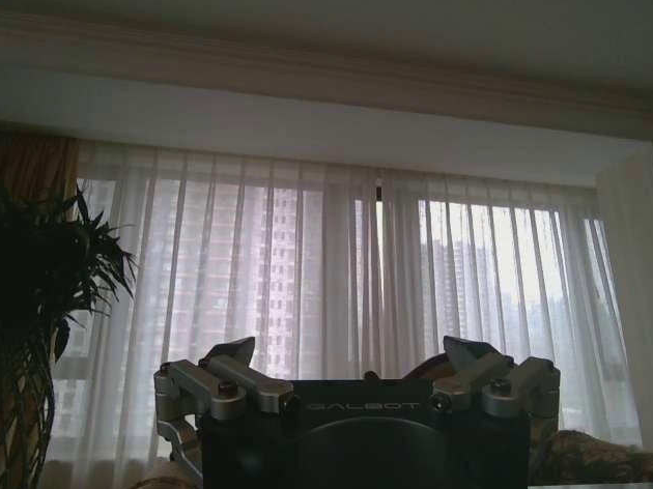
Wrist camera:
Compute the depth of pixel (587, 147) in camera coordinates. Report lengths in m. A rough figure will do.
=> 2.3
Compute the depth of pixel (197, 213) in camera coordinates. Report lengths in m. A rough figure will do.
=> 2.6
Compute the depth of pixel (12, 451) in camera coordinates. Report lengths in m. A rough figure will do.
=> 1.6
